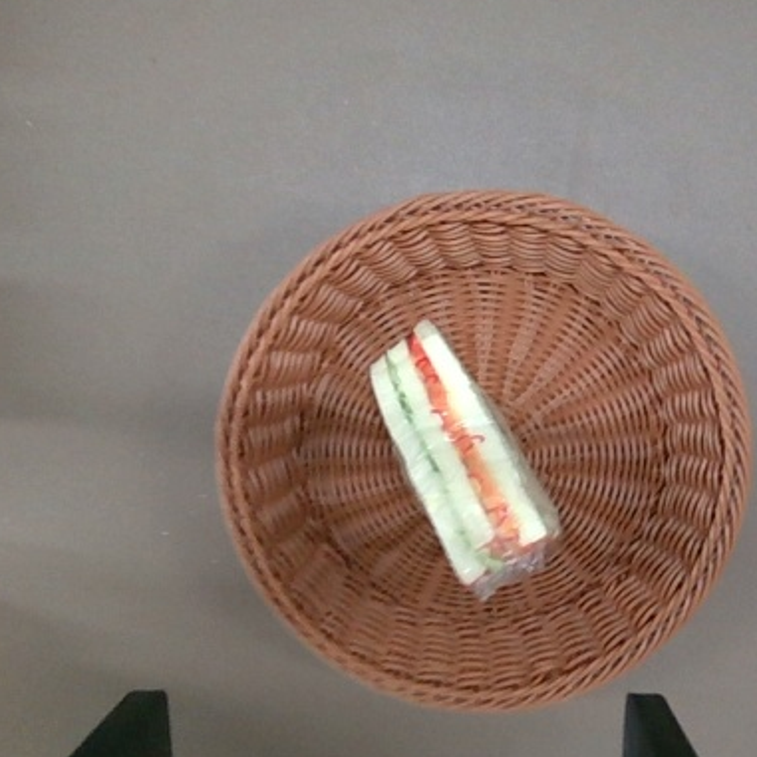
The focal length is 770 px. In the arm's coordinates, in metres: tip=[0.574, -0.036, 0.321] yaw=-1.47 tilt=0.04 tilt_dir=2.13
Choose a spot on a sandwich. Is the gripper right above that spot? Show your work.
Sandwich: pixel (459, 457)
Going straight down, the gripper lands at: (446, 486)
Gap right in the picture ≈ 0.007 m
Gap up in the picture ≈ 0.011 m
Picture right, in the arm's axes = (cos(yaw), sin(yaw)) = (cos(-1.47), sin(-1.47)) = (0.101, -0.995)
Picture up, in the arm's axes = (-sin(yaw), cos(yaw)) = (0.995, 0.101)
Move = gap right × picture right + gap up × picture up = 0.007 × (0.101, -0.995) + 0.011 × (0.995, 0.101) = (0.012, -0.006) m
Target = tip + move = (0.574, -0.036) + (0.012, -0.006) = (0.586, -0.042) m
Length of the move = √(0.012² + (-0.006)²) = 0.013 m
Lined up (within 0.02 m)? 0.013 < 0.02, so yes
